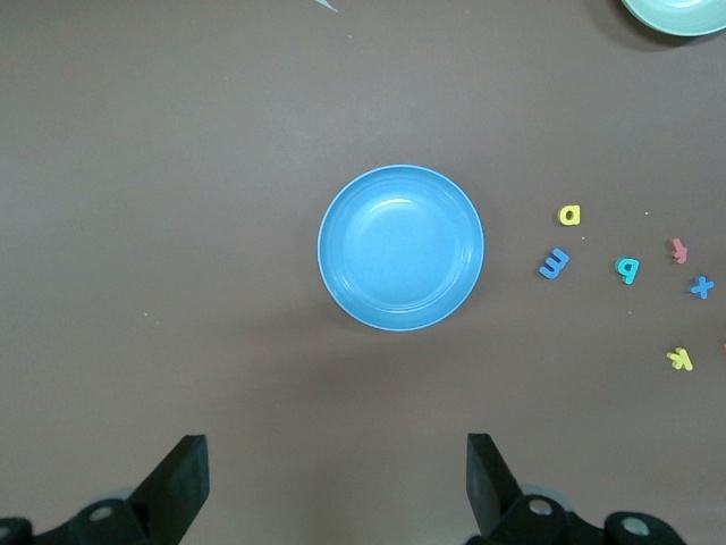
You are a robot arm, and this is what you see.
Prompt: Work out how far point (456, 105) is from the blue plate at (399, 248).
(A) 3.5 in (B) 7.1 in
Response: B

Prompt: Point (521, 416) vs point (166, 42): is the first one farther from the camera?
(A) Yes (B) No
Response: A

Prompt: What's the camera depth reading for the blue plate at (399, 248)?
(A) 21.2 in (B) 44.6 in
Response: A

Prompt: Checking: how far is point (261, 181) from my camera right now?
(A) 10.3 in (B) 20.6 in (C) 82.1 in (D) 41.1 in
Response: B

Prompt: Find the distance between point (345, 178) and the camera.
(A) 45.1 in (B) 20.7 in (C) 213.1 in (D) 98.0 in
Response: B

